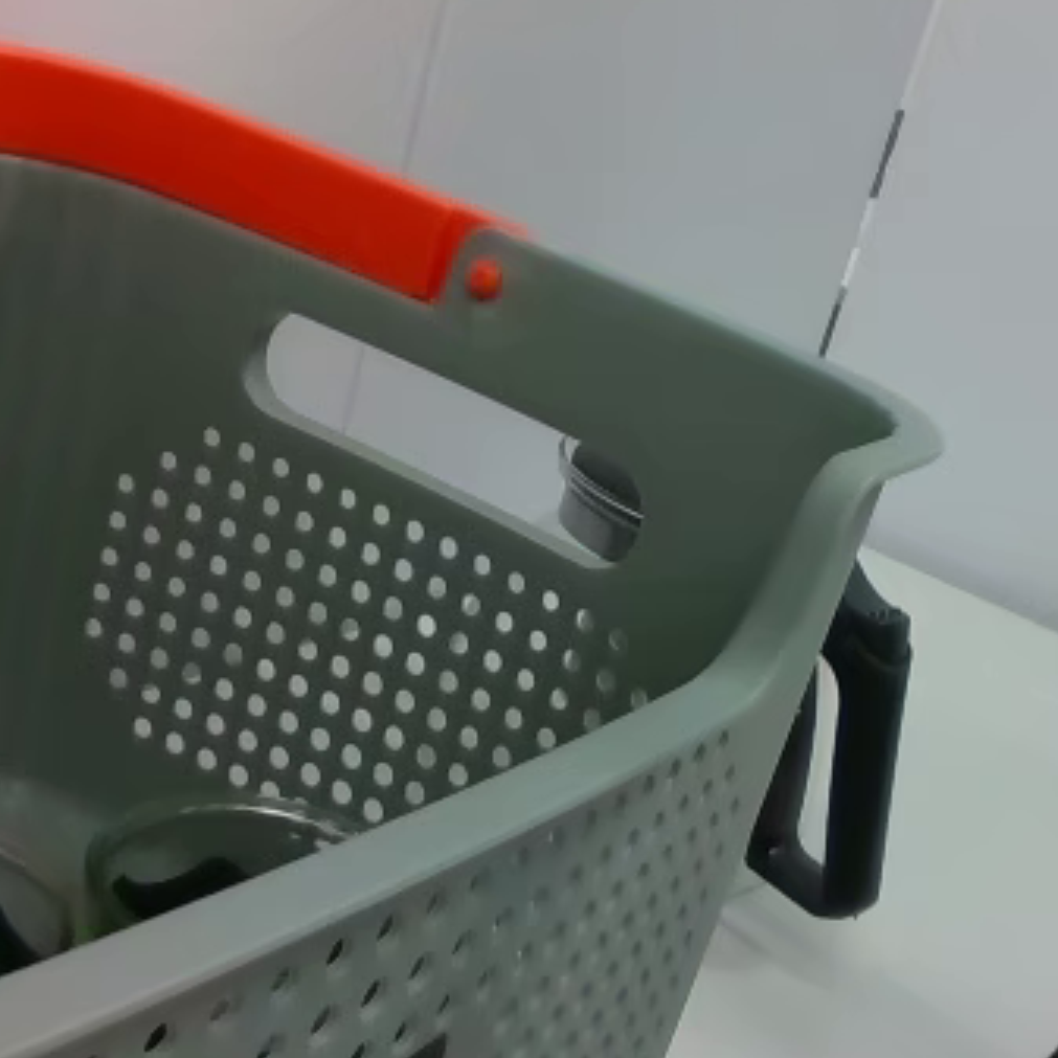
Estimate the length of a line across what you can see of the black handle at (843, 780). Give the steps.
Physical size ≈ 9.2 cm
Edges: (802, 904), (900, 609)
Size in pixels = √((900 − 802)² + (904 − 609)²) = 311 px
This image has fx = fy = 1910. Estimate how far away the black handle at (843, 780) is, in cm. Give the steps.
Distance from the camera = focal length × physical size ÷ size in pixels = 1910 × 9.2 ÷ 311 = 56.5 cm
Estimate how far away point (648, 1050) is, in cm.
38.2
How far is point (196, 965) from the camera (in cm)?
20.3
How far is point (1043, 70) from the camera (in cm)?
91.2
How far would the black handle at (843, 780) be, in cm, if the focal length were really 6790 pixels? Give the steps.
Distance from the camera = focal length × physical size ÷ size in pixels = 6790 × 9.2 ÷ 311 = 200.9 cm
